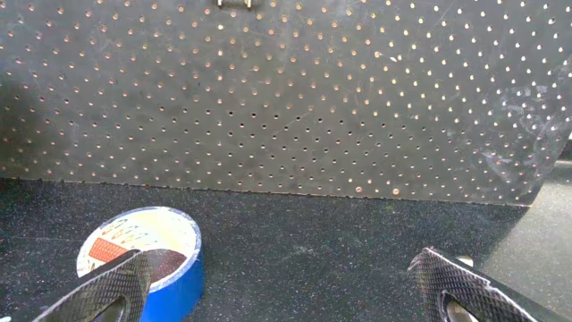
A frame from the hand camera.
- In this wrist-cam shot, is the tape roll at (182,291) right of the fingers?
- no
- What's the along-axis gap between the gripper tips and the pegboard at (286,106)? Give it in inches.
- roughly 9.5 inches
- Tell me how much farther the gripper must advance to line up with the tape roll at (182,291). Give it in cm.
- roughly 7.1 centimetres
